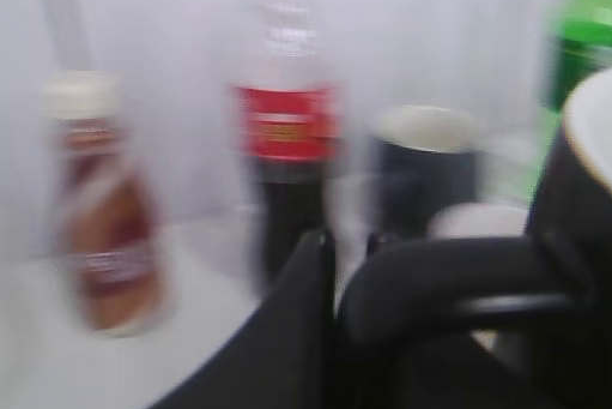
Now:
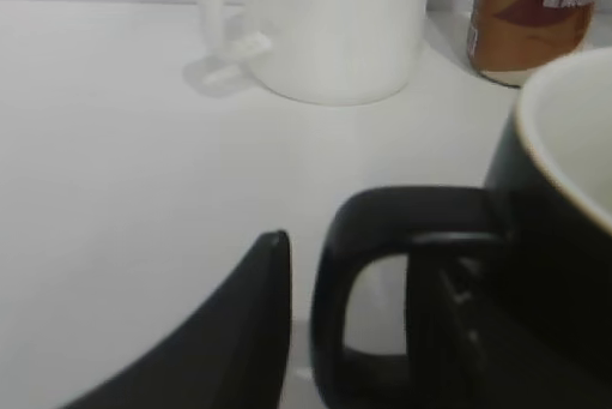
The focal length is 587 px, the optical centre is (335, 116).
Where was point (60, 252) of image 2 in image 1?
out of view
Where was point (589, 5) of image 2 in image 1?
[154, 265]
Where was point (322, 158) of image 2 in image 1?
out of view
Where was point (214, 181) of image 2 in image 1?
out of view
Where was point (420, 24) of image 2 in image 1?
[18, 316]
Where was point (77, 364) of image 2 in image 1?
out of view
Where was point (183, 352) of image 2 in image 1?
on the gripper
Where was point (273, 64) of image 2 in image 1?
out of view
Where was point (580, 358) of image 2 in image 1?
on the gripper
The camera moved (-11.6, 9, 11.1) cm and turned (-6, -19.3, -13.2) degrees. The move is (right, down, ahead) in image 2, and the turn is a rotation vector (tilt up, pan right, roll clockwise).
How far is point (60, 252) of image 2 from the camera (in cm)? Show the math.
In image 1: out of view, so can't triangulate
Depth by eye ≈ 18.4 cm
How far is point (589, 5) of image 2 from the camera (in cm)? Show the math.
In image 1: (154, 265)
Lens distortion: small
With the camera's turn undone = (154, 265) rotated by (6, 19.3, 13.2) degrees = (337, 175)
Shift in x = 337 − 589 = -252 px
Pixels from centre = 337 − 335 = 2 px
Depth = (focal length × move right − pixels from centre × move ahead) / shift = (587 × (-11.6) − 2 × 11.1) / (-252) = (-6809.2 − 22.2) / (-252) = -6831.4 / (-252) = 27.1 cm
